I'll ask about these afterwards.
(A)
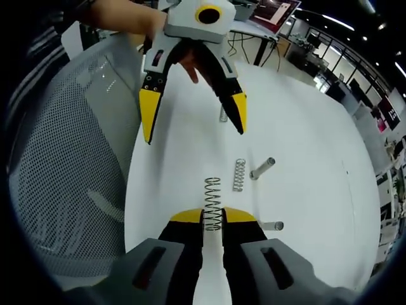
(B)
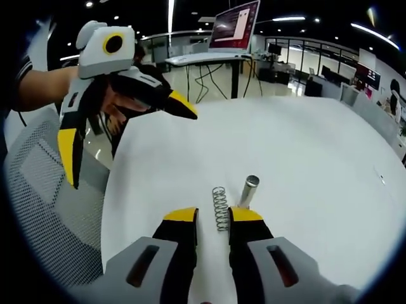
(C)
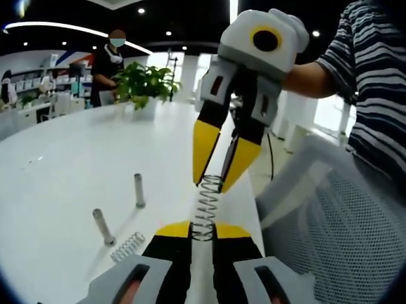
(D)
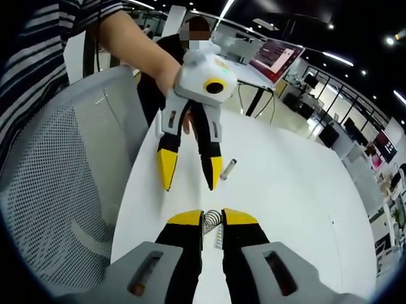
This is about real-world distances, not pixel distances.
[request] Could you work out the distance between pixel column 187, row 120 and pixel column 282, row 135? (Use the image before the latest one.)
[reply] 4.116 m
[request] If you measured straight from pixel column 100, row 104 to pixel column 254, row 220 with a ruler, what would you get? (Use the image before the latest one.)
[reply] 1.549 m
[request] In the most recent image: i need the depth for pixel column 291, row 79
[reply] 3.968 m
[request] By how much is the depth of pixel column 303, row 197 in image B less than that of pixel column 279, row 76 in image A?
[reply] 0.319 m
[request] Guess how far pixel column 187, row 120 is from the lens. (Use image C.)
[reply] 0.890 m
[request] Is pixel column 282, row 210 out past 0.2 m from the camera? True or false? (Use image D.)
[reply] true
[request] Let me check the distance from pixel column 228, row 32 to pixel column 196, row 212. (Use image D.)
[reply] 5.968 m
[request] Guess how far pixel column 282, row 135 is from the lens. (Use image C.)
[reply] 4.115 m
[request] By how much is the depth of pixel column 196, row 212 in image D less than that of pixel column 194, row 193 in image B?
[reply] 0.061 m
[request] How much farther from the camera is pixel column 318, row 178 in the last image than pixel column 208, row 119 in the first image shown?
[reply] 0.162 m
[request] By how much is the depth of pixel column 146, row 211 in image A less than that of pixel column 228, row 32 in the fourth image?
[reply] 3.747 m
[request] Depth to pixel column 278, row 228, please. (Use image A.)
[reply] 0.121 m
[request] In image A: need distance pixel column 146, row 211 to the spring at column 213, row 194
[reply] 0.100 m
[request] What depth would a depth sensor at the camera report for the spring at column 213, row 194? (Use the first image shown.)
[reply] 0.189 m
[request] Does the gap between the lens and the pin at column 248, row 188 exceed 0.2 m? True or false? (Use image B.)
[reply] false
